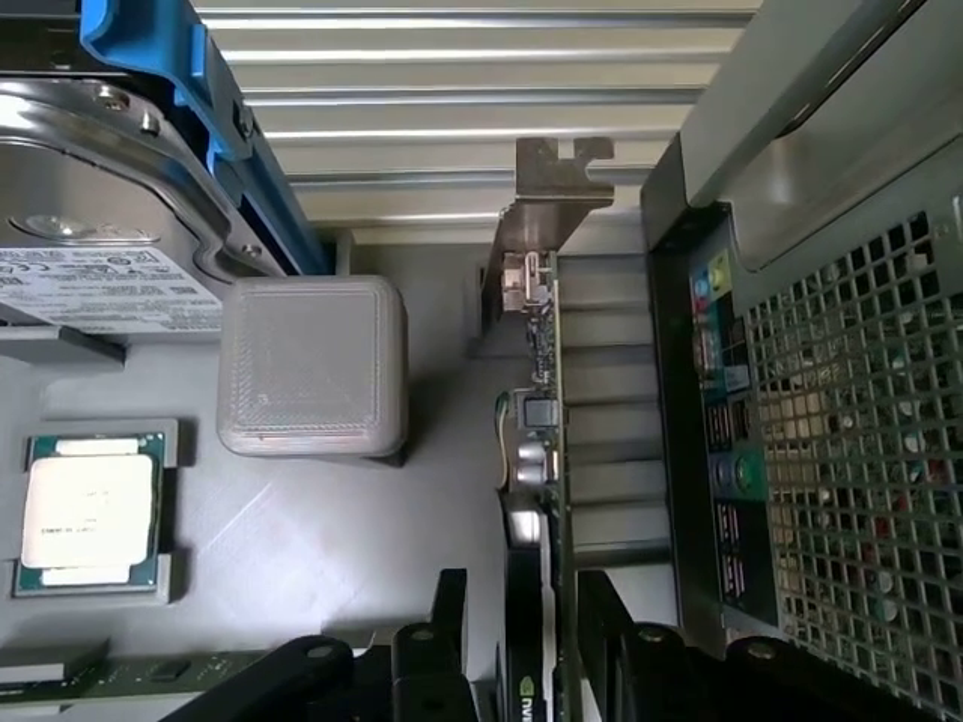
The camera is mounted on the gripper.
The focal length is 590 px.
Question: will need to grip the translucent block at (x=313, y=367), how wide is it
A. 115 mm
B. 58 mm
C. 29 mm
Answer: C.

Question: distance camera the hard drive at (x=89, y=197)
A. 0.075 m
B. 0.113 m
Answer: B.

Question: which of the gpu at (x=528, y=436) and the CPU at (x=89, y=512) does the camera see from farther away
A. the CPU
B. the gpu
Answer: A.

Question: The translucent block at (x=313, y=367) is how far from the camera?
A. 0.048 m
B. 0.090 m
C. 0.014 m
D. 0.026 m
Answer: B.

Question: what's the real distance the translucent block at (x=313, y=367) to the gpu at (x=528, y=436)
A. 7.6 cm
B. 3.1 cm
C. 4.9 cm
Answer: A.

